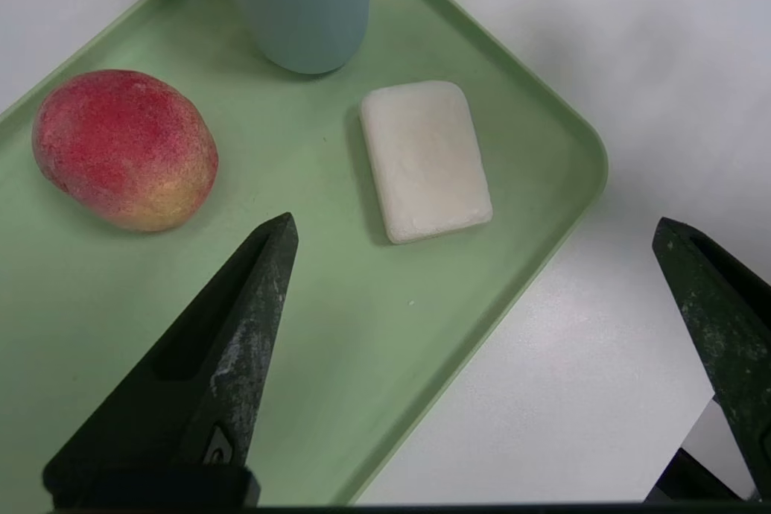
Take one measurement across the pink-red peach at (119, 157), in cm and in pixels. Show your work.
Physical size ≈ 6.5 cm
Opposite edges: (86, 207), (168, 85)
Apparent size = √((168 - 86)² + (207 - 85)²) = 147 px
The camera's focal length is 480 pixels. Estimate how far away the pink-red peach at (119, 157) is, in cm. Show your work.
Depth = focal length · physical size / apparent size = 480 · 6.5 / 147 = 21.2 cm
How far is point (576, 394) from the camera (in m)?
0.29
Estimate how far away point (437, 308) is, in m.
0.28
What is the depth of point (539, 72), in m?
0.31
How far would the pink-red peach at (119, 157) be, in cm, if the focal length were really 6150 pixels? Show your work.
Depth = focal length · physical size / apparent size = 6150 · 6.5 / 147 = 271.9 cm
